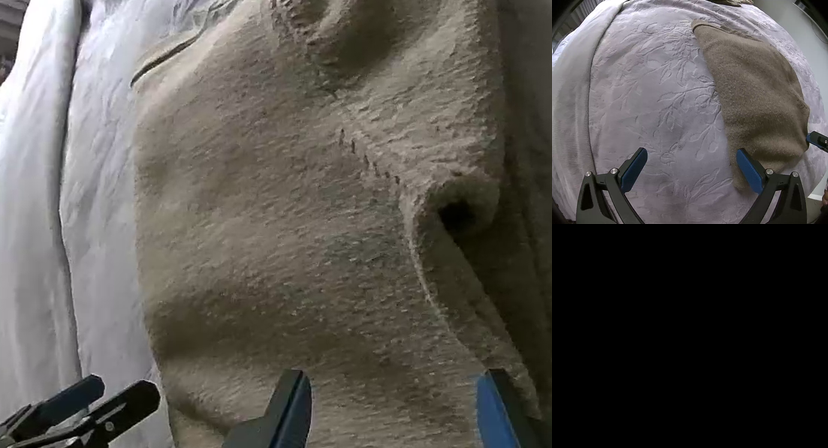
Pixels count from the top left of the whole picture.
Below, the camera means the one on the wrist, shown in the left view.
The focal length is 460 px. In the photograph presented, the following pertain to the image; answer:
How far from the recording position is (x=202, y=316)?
193mm

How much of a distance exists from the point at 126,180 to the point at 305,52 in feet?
0.773

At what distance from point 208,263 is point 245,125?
0.058 metres

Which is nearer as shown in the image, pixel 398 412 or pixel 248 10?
pixel 398 412

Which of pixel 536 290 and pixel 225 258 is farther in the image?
pixel 225 258

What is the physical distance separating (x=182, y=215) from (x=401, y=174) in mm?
116

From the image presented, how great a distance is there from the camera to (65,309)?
448mm

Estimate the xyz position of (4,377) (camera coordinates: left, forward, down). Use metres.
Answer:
(0.430, 0.590, 0.212)

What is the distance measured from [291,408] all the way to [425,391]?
47mm

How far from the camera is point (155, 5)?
0.372 meters

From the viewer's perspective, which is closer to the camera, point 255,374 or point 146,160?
point 255,374

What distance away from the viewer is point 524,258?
0.123 metres

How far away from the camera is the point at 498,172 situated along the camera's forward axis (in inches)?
4.43

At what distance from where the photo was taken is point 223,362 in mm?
186

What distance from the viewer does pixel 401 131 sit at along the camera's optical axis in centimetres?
13.6

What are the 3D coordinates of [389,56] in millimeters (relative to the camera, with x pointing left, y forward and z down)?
(-37, 150, -59)

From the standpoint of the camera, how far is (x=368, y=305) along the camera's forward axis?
13.6 centimetres

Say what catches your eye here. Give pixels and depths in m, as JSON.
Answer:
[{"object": "fuzzy tan knit garment", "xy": [322, 204], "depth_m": 0.156}]
